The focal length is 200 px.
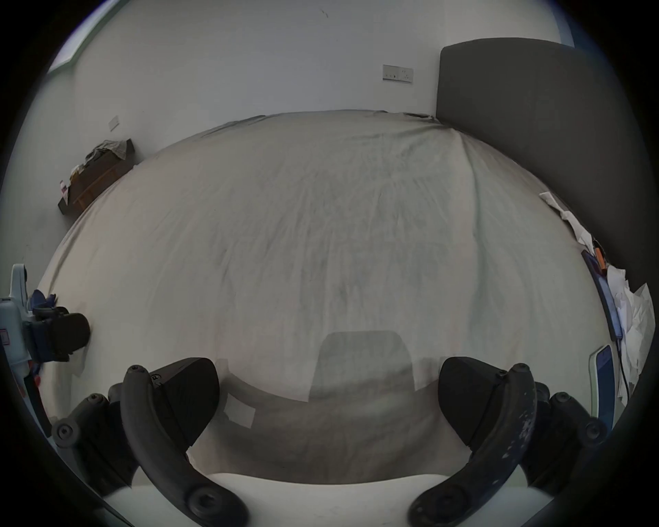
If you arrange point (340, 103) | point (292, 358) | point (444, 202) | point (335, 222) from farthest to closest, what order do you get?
1. point (340, 103)
2. point (444, 202)
3. point (335, 222)
4. point (292, 358)

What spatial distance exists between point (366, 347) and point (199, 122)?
1.534m

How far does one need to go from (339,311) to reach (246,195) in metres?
0.172

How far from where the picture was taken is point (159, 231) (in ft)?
0.572

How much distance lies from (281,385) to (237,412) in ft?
0.091

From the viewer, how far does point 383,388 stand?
0.077 metres

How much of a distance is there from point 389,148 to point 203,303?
36.2 centimetres

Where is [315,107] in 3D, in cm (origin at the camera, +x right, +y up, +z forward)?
(-7.9, 90.2, 88.5)

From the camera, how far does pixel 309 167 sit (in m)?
0.243

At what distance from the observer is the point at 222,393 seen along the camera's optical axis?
7.4cm

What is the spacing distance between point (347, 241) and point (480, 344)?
0.114 meters

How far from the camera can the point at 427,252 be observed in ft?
0.435

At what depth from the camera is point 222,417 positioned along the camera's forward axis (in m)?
0.066

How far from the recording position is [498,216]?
16.6 cm

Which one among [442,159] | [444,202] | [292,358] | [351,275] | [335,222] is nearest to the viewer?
[292,358]

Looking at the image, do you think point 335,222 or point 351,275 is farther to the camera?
point 335,222

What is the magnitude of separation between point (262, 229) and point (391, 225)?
0.108 m

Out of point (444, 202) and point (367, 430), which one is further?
point (444, 202)

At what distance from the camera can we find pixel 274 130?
0.479 meters

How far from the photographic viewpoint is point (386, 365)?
0.085 m

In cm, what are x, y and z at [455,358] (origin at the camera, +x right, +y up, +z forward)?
(6.1, -4.6, 7.4)

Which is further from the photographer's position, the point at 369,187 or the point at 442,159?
the point at 442,159

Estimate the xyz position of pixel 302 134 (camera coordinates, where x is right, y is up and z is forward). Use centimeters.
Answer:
(-6.6, 31.5, 40.5)
